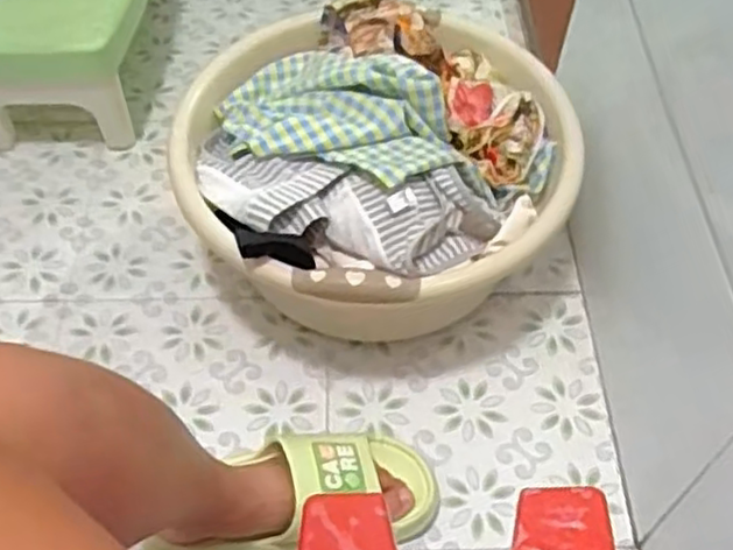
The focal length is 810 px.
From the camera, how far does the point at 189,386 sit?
888 mm

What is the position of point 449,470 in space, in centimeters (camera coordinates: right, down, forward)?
(8.4, 19.8, 81.8)

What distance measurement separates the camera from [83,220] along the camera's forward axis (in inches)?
41.18

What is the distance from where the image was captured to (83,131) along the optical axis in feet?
3.864

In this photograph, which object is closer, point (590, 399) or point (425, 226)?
point (425, 226)

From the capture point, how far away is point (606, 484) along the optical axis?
0.807m

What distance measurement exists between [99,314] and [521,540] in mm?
614

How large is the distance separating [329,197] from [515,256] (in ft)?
0.625

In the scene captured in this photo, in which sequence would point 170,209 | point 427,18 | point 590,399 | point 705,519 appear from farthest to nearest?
point 170,209 → point 427,18 → point 590,399 → point 705,519

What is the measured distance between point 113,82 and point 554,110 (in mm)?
548

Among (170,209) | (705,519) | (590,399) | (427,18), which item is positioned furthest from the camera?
(170,209)

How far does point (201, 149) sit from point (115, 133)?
0.259 metres

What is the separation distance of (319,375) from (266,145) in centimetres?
25.3

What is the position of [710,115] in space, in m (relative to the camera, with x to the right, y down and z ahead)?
(0.382, -0.176, 0.908)

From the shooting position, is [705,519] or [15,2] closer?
[705,519]

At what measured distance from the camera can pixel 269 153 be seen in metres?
0.833

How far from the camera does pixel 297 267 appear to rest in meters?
0.754

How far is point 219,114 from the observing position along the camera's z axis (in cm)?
91.7

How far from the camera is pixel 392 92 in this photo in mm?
836

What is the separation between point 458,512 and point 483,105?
424 mm

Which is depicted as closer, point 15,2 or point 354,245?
point 354,245

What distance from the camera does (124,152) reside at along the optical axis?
111.5 cm

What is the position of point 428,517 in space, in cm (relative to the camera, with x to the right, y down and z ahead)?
(5.9, 23.3, 77.0)
